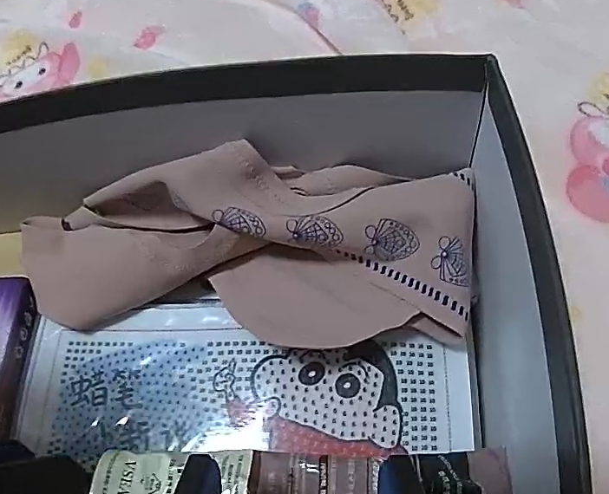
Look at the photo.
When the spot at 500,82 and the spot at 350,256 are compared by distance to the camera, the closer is the spot at 500,82.
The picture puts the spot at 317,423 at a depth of 0.169 m.
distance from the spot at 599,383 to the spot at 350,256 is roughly 0.107 m
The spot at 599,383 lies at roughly 0.175 m from the camera.
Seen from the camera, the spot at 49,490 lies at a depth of 0.133 m.
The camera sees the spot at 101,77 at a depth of 0.315 m.
